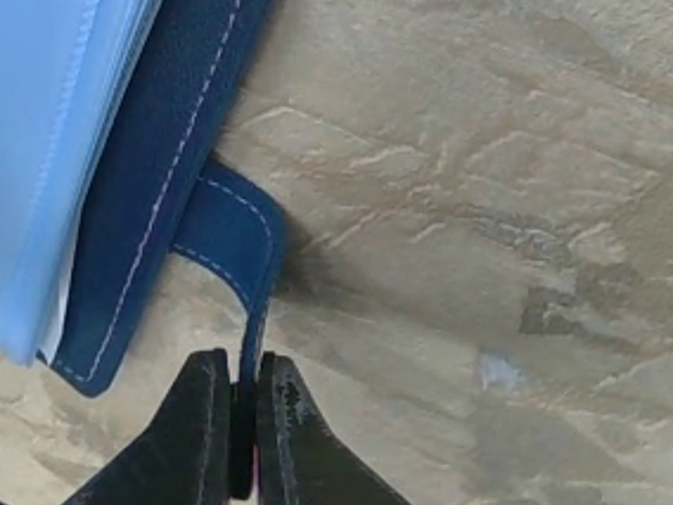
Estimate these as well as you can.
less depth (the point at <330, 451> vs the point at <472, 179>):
the point at <330, 451>
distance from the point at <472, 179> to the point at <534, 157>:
1.0 cm
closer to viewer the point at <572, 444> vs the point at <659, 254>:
the point at <659, 254>
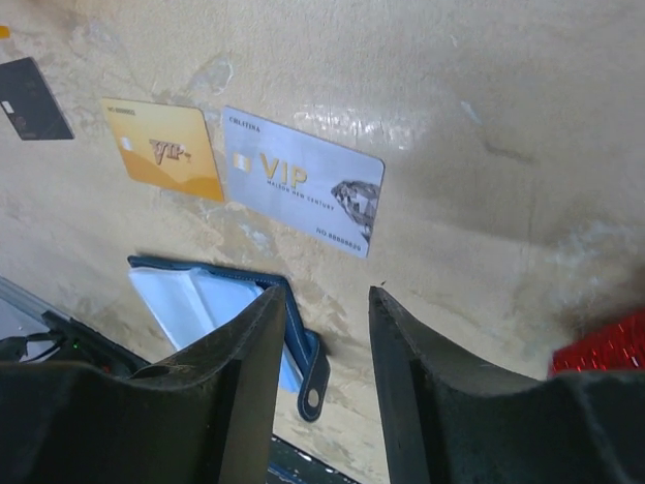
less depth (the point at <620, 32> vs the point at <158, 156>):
the point at <620, 32>
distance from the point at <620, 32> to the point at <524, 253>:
7.6 cm
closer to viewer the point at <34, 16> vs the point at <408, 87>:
the point at <408, 87>
